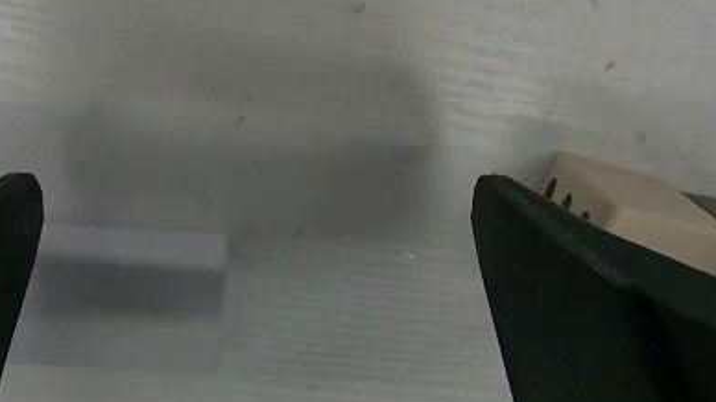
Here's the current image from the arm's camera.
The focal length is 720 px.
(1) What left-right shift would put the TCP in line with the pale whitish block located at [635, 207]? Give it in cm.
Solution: 8.0 right
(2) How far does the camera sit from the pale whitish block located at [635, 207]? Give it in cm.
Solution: 14.9
